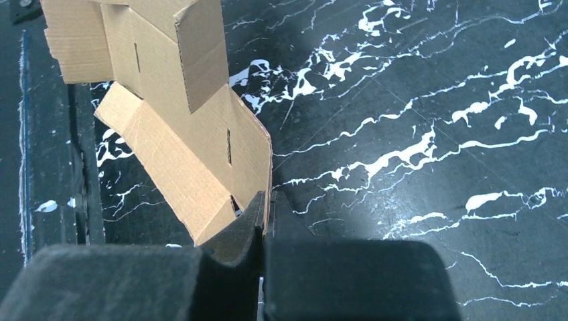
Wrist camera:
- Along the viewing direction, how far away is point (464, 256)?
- approximately 212 mm
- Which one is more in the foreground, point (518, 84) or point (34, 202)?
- point (518, 84)
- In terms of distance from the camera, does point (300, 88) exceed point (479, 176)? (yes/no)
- yes
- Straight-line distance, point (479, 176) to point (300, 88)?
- approximately 167 mm
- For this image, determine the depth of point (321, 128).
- approximately 262 mm
